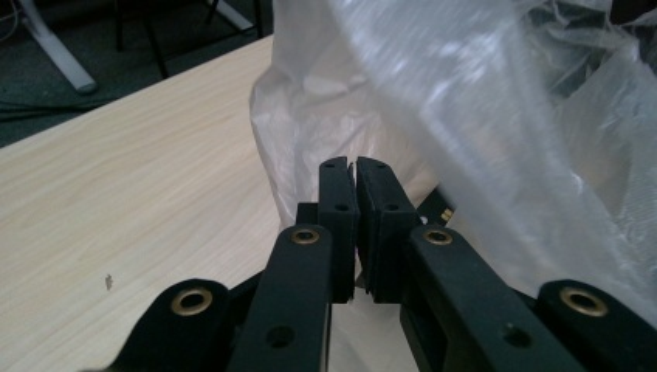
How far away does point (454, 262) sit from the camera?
68 mm

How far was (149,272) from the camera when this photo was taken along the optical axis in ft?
1.10

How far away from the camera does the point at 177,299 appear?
0.06 meters

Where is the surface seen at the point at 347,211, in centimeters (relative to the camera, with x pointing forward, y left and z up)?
(8.5, -0.5, -0.6)

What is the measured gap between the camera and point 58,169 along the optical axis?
38.3 cm

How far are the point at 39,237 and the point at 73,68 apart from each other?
125.1cm

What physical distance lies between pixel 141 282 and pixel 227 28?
1.56m

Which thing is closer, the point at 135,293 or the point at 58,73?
the point at 135,293

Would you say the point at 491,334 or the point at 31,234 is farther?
the point at 31,234

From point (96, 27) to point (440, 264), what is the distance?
1.90m

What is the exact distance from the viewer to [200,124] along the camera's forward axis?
45.8 cm

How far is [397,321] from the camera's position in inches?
13.83

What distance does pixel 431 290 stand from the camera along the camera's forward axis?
0.212ft

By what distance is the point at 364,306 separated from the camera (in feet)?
1.17

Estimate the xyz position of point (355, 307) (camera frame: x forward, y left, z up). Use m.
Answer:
(0.352, -0.028, -0.127)

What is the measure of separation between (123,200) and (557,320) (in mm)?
417
